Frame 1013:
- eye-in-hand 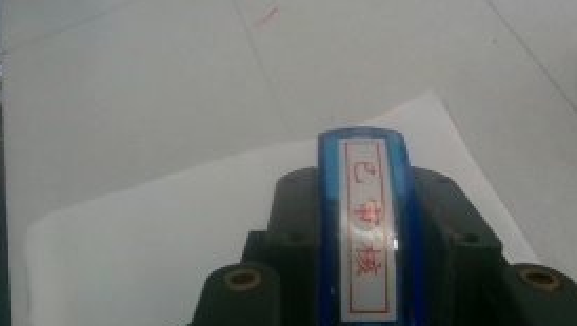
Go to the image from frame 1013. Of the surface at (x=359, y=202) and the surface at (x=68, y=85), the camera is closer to the surface at (x=359, y=202).
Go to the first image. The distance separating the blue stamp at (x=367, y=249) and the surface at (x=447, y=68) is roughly 10.4 centimeters.
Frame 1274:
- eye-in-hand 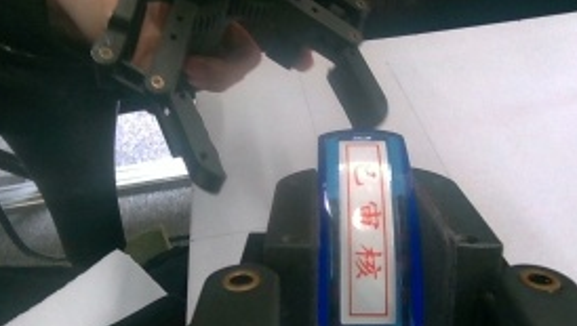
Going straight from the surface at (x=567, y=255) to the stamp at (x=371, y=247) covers 25.9 centimeters.
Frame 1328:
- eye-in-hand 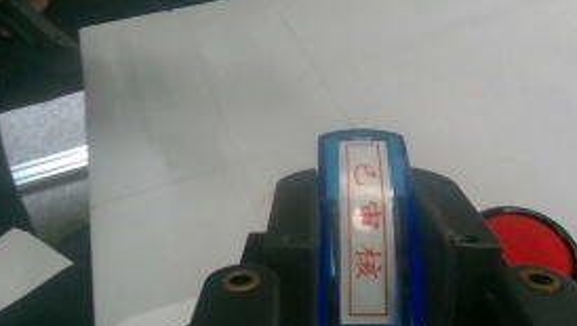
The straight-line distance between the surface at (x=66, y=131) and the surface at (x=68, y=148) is 8.0 centimeters.
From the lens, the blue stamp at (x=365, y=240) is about 8.8 centimeters away.
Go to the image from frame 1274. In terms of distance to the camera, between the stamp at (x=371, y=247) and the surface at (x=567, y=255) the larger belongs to the surface at (x=567, y=255).
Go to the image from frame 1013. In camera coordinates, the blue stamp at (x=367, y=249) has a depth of 8.7 centimeters.
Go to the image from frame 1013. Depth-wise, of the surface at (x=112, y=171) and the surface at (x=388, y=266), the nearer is the surface at (x=388, y=266).
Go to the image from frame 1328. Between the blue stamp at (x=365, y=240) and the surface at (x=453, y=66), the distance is 34.9 centimeters.
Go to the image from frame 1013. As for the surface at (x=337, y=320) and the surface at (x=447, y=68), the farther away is the surface at (x=447, y=68).
